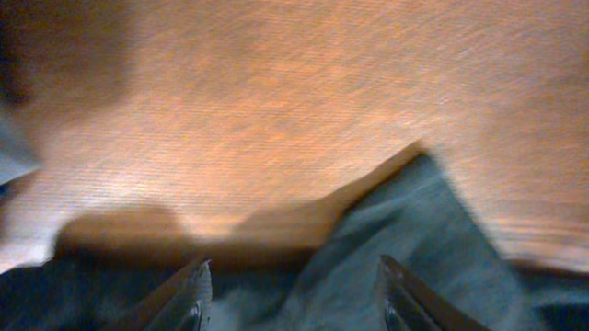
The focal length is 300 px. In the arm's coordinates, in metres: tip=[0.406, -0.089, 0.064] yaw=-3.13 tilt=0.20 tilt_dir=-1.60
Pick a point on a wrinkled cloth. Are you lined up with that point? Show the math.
Wrinkled cloth: at (409, 223)
Spot straight below the gripper: (293, 193)
Gap right in the image: about 0.068 m
Gap up in the image: about -0.018 m
Image right, in the arm's axes = (cos(yaw), sin(yaw)) = (cos(-3.13), sin(-3.13)) = (-1.000, -0.012)
Image up, in the arm's axes = (-sin(yaw), cos(yaw)) = (0.012, -1.000)
Move = gap right * image right + gap up * image up = 0.068 * (-1.000, -0.012) + (-0.018) * (0.012, -1.000) = (-0.068, 0.017) m
New position = tip + move = (0.406, -0.089) + (-0.068, 0.017) = (0.338, -0.072) m
Length of the move = sqrt((-0.068)^2 + 0.017^2) = 0.070 m
Lined up (within 0.02 m)? 0.070 >= 0.02, so no
